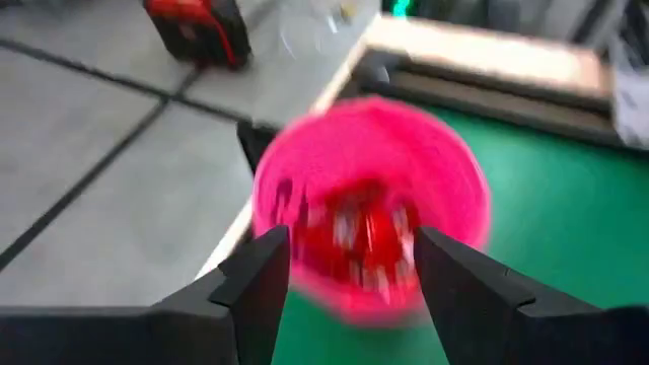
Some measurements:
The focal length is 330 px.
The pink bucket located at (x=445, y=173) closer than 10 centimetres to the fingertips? No
